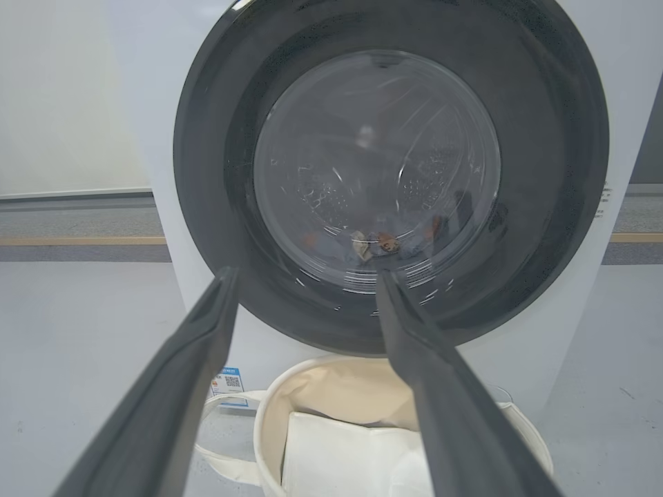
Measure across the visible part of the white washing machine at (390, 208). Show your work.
Actual span ≈ 59.3 cm
Endpoints: (159, 208), (618, 208)
Apparent span = 618 - 159 = 459 px
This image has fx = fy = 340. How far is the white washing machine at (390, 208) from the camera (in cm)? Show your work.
Depth = focal length * actual span / apparent span = 340 * 59.3 / 459 = 43.9 cm
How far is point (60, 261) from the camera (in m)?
1.435
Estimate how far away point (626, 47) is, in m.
0.317
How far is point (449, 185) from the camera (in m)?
0.436
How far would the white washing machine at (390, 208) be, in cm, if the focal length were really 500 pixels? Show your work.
Depth = focal length * actual span / apparent span = 500 * 59.3 / 459 = 64.6 cm
